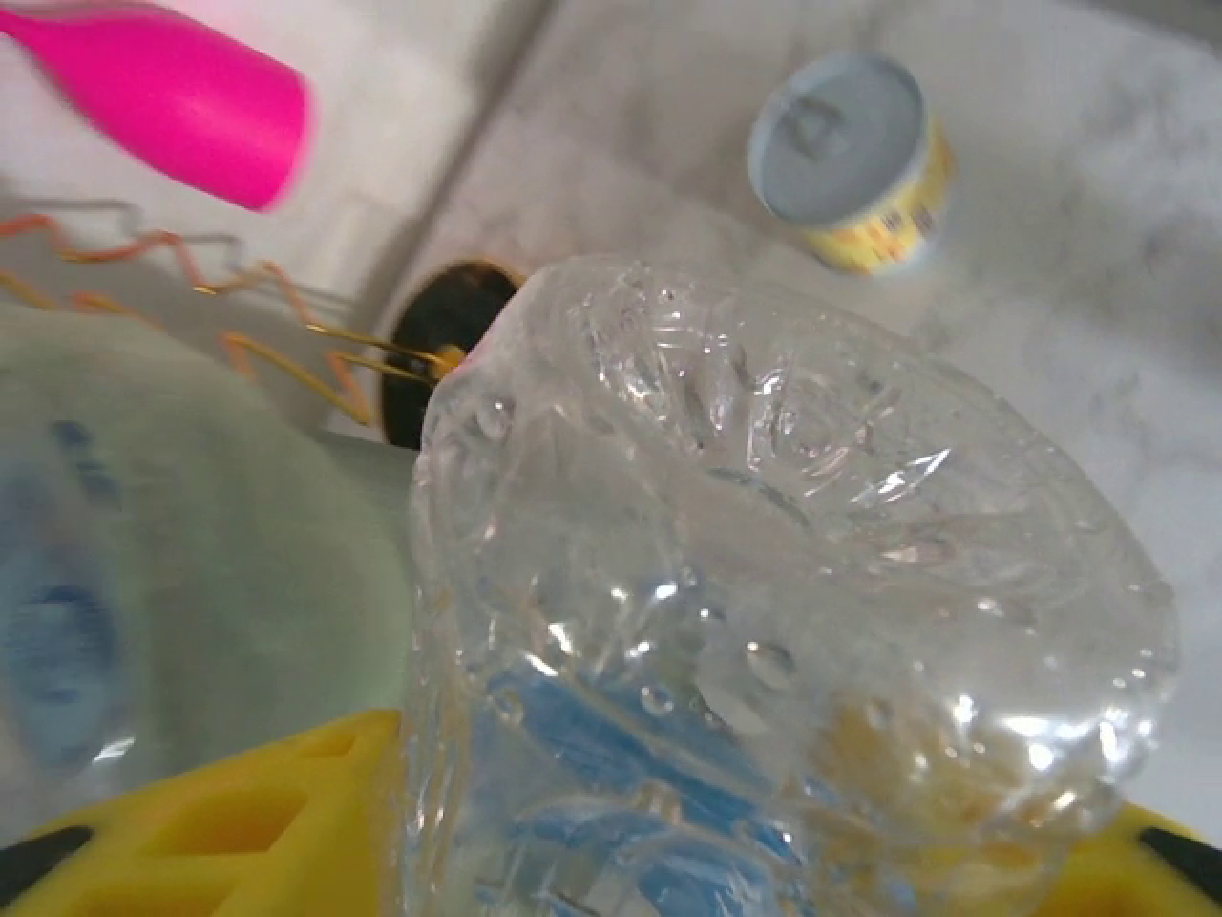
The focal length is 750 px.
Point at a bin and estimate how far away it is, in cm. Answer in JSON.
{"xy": [172, 574], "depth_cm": 16.1}
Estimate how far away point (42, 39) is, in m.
0.339
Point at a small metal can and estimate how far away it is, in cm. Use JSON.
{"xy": [850, 163], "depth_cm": 30.8}
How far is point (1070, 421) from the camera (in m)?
0.305
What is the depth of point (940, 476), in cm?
11.8
